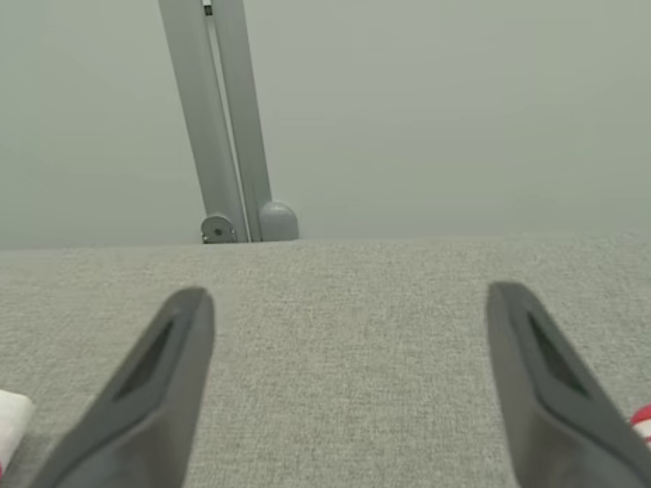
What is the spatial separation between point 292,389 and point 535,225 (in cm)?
48.3

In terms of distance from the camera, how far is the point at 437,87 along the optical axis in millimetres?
643

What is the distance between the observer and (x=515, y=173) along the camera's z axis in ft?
2.215

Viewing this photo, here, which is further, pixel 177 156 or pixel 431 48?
pixel 177 156

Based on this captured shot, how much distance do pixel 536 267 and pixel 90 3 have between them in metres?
0.482

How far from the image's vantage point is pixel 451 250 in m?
0.380

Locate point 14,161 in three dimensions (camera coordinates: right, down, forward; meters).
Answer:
(-0.324, -0.085, 0.717)

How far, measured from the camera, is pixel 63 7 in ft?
2.075

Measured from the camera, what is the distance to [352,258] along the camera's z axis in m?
0.378

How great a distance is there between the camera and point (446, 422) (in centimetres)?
25.4

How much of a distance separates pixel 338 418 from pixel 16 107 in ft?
1.855

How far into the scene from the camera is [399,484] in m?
0.231

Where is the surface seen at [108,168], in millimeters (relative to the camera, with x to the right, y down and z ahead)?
(-223, -76, 709)

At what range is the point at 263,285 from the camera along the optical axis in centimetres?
35.7

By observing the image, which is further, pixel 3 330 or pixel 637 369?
pixel 3 330

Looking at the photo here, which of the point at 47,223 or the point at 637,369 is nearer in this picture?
the point at 637,369

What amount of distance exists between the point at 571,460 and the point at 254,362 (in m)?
0.226

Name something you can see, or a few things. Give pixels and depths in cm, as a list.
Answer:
- metal post (198, 30): 63.7 cm
